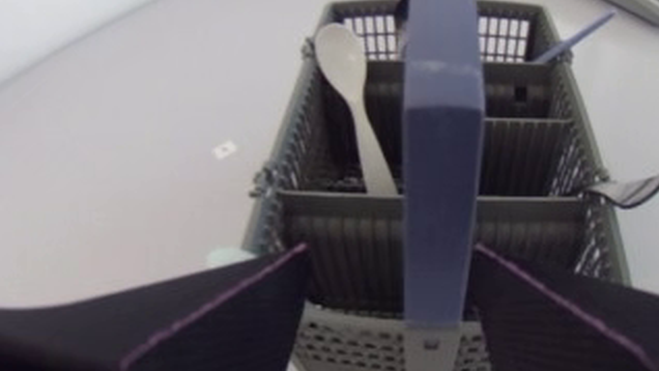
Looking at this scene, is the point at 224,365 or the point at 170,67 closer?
the point at 224,365

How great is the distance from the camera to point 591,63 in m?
0.406

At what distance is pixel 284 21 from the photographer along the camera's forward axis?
0.527m

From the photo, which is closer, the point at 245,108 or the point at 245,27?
the point at 245,108

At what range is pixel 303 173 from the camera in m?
0.250

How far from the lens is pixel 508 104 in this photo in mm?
270

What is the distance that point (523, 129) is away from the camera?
0.236 m

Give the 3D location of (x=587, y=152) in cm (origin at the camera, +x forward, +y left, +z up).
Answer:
(20.1, -12.3, 1.5)

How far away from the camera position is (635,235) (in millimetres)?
281

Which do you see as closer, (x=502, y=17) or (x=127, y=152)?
(x=502, y=17)

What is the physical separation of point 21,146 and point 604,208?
1.799 ft

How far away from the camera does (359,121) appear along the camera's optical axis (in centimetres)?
26.4

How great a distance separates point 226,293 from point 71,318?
25 mm

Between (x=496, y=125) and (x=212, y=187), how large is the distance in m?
0.229

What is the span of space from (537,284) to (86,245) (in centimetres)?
36.7

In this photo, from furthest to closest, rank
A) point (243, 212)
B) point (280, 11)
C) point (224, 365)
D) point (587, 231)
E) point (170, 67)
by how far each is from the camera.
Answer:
point (280, 11), point (170, 67), point (243, 212), point (587, 231), point (224, 365)

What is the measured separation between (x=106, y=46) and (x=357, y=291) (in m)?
0.501

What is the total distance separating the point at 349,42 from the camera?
0.843 feet

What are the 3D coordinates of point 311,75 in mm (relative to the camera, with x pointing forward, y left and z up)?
(260, 11, 62)

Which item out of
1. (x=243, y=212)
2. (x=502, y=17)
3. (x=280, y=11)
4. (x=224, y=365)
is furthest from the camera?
(x=280, y=11)

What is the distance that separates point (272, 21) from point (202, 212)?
27.7 cm

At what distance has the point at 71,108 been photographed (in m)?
0.480

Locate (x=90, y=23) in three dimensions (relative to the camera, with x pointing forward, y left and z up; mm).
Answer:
(603, 361, 228)
